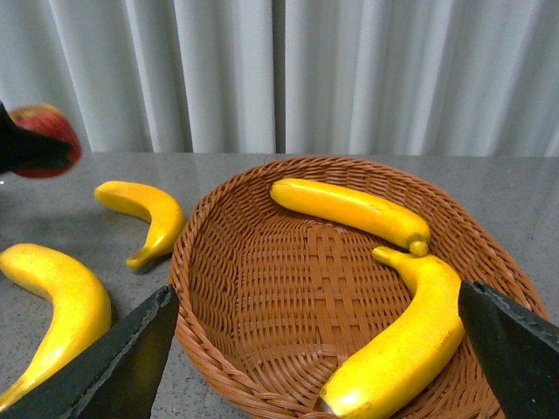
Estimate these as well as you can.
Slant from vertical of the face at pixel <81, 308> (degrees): 79°
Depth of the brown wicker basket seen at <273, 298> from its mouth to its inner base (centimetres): 5.7 centimeters
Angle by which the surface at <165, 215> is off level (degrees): 9°
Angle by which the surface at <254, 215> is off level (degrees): 60°
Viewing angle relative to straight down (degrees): 60°
